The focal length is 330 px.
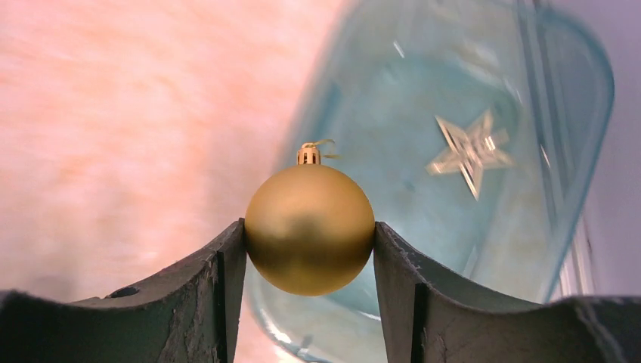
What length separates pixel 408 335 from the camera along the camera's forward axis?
0.090 m

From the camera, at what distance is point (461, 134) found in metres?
0.368

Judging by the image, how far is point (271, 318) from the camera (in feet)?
1.190

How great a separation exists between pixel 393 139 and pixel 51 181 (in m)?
0.411

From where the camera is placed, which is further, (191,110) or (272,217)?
(191,110)

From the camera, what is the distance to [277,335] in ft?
1.184

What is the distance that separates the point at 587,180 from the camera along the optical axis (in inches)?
14.15

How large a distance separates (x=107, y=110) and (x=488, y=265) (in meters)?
0.480

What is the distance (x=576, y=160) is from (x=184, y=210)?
447 mm

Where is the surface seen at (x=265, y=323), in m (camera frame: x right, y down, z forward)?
(-0.061, 0.155, 0.363)

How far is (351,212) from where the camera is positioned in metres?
0.130

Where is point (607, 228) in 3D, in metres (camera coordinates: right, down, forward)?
(0.320, 0.049, 0.360)

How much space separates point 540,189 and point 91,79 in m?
0.545

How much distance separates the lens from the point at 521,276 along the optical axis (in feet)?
1.155

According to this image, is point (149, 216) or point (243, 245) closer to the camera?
point (243, 245)

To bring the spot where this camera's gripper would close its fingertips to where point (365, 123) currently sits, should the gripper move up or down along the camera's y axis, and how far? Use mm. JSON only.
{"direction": "up", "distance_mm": 89}

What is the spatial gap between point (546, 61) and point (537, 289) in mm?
255

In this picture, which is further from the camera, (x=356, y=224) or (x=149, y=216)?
(x=149, y=216)

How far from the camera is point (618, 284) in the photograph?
360 mm

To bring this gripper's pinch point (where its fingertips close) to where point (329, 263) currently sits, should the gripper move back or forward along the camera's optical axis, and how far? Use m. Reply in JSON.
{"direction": "back", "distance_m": 0.023}

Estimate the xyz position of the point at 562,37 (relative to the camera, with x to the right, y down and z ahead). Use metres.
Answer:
(0.274, -0.166, 0.366)

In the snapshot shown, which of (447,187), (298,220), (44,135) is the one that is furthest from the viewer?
(44,135)

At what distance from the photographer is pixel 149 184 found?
0.384 m

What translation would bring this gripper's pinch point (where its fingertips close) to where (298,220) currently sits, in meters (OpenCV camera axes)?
(-0.005, -0.006, -0.024)

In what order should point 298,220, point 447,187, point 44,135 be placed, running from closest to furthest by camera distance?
point 298,220, point 447,187, point 44,135

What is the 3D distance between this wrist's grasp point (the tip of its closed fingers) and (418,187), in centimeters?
24.5

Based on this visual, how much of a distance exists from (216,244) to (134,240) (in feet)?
1.073
